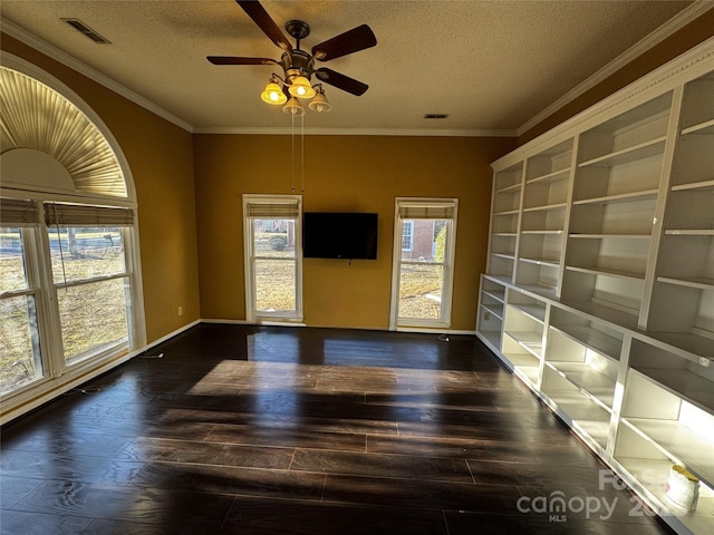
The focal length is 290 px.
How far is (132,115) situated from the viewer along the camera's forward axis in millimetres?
3188

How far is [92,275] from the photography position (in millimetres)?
2922

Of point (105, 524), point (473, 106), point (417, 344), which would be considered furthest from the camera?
point (417, 344)

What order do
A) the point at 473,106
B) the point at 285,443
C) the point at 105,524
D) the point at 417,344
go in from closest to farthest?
the point at 105,524
the point at 285,443
the point at 473,106
the point at 417,344

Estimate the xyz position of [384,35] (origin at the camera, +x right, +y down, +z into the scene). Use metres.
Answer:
(0.20, -1.69, 2.11)

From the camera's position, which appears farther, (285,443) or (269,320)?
(269,320)

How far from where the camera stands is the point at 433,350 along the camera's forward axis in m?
3.80

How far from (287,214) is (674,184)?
393 cm

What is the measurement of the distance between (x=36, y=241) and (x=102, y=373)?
1403 mm

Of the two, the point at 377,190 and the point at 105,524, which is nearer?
the point at 105,524

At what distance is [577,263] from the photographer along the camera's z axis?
2590 millimetres

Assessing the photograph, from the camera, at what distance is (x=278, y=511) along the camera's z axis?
1600mm

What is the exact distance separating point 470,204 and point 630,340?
8.93ft

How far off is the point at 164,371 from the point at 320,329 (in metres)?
2.05

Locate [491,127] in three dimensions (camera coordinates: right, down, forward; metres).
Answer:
(1.81, -1.89, 3.92)

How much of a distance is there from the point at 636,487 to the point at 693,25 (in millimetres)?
2874

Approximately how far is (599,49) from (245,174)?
4077mm

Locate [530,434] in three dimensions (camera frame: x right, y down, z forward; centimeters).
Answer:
(134, 129, 225)

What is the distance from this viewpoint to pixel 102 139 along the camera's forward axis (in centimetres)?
289

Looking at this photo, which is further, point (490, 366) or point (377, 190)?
point (377, 190)

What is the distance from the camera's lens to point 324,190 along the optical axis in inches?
168

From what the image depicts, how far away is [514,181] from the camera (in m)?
3.97

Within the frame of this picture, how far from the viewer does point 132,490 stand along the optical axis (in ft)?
5.53
